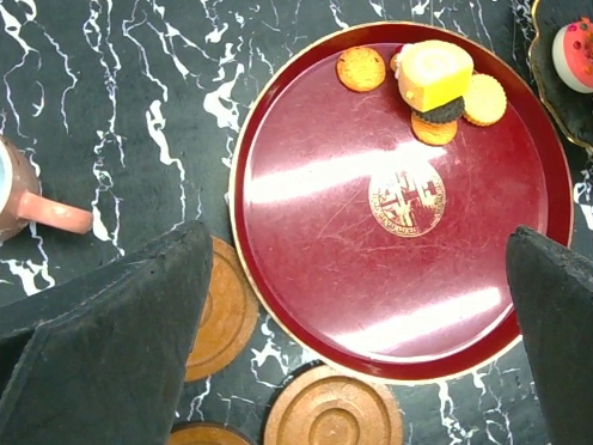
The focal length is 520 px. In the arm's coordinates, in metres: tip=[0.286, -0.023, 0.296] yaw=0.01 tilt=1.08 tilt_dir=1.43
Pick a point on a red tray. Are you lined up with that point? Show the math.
Red tray: pixel (346, 270)
Going straight down, the gripper lands at: (262, 249)
Gap right in the image: about 0.069 m
Gap up in the image: about -0.017 m
Image right, in the arm's axes = (cos(yaw), sin(yaw)) = (cos(0.01), sin(0.01)) = (1.000, 0.010)
Image up, in the arm's axes = (-sin(yaw), cos(yaw)) = (-0.010, 1.000)
Move = gap right * image right + gap up * image up = 0.069 * (1.000, 0.010) + (-0.017) * (-0.010, 1.000) = (0.069, -0.016) m
New position = tip + move = (0.286, -0.023) + (0.069, -0.016) = (0.355, -0.039) m
Length of the move = sqrt(0.069^2 + (-0.016)^2) = 0.071 m
Lined up (within 0.02 m)? 0.071 >= 0.02, so no
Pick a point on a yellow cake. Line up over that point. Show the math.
Yellow cake: pixel (434, 73)
Going straight down, the gripper lands at: (262, 249)
Gap right in the image: about 0.127 m
Gap up in the image: about 0.142 m
Image right, in the arm's axes = (cos(yaw), sin(yaw)) = (cos(0.01), sin(0.01)) = (1.000, 0.010)
Image up, in the arm's axes = (-sin(yaw), cos(yaw)) = (-0.010, 1.000)
Move = gap right * image right + gap up * image up = 0.127 * (1.000, 0.010) + 0.142 * (-0.010, 1.000) = (0.126, 0.143) m
New position = tip + move = (0.286, -0.023) + (0.126, 0.143) = (0.412, 0.120) m
Length of the move = sqrt(0.126^2 + 0.143^2) = 0.191 m
Already lined up (within 0.02 m)? 0.191 >= 0.02, so no
